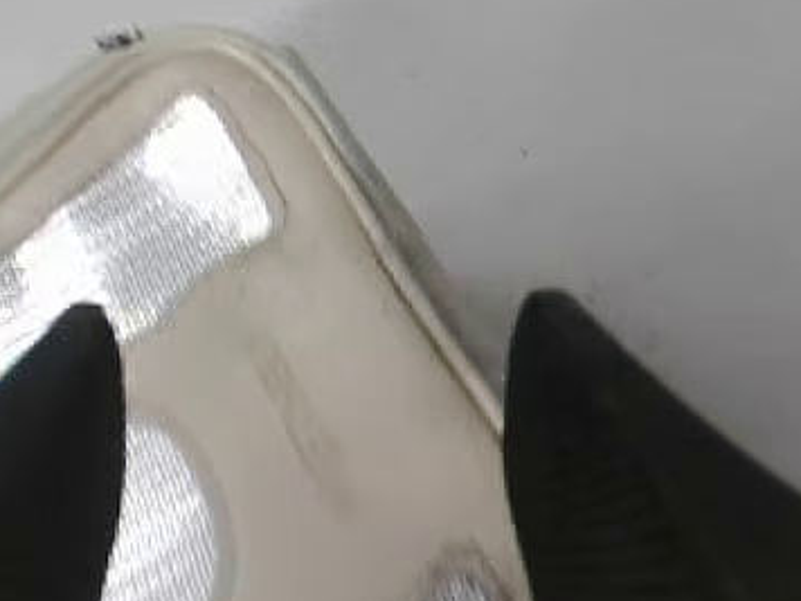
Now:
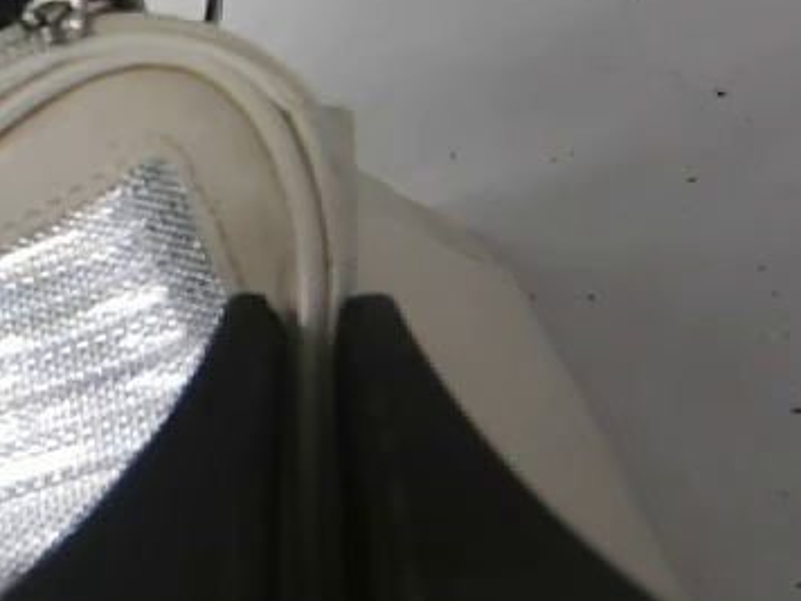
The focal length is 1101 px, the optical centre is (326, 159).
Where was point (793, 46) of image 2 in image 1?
[578, 66]
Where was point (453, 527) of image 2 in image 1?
on the gripper
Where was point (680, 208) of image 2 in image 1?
[524, 167]
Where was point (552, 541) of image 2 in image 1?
on the gripper
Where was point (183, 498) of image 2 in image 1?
on the gripper
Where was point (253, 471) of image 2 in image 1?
on the gripper
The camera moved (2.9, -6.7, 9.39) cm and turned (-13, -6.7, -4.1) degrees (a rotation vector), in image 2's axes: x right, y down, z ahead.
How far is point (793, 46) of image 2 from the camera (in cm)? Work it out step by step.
Same point in image 1: (578, 66)
Lens distortion: small
Without the rotation = (578, 66) rotated by (13, 6.7, 4.1) degrees = (749, -178)
Disparity in y = -178 - 46 = -224 px
Pixels from centre = -178 - 159 = -337 px
Depth = (focal length * move down - pixels from centre * move ahead) / disparity = (1101 * (-6.7) - (-337) * 9.39) / (-224) = (-7376.7 - (-3164.43)) / (-224) = -4212.27 / (-224) = 18.8 cm
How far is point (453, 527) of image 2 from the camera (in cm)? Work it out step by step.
Same point in image 1: it moves with the camera, so can't triangulate
Depth ≈ 7.6 cm
